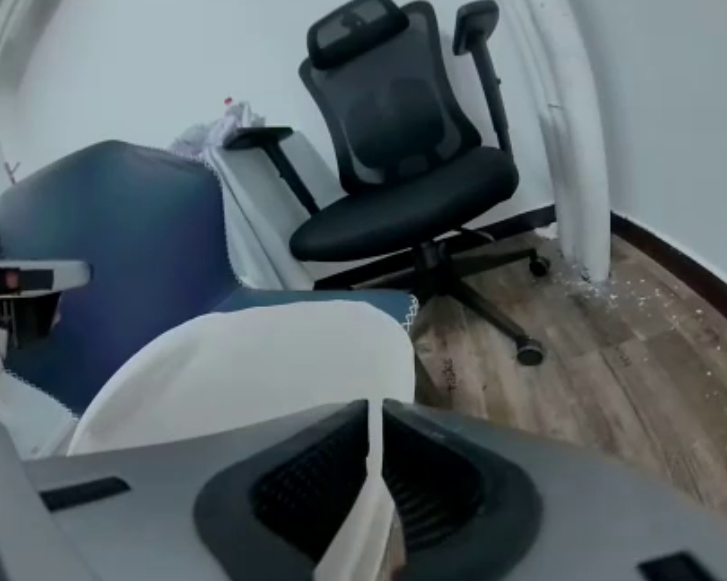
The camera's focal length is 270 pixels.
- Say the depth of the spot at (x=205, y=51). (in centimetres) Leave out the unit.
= 82.6
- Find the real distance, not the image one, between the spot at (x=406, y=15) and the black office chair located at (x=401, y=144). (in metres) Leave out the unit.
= 0.424
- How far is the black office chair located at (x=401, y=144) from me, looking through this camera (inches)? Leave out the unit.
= 31.4
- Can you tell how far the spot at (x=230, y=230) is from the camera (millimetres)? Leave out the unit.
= 584
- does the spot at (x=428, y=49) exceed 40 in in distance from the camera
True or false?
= False
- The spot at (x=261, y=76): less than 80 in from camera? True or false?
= True
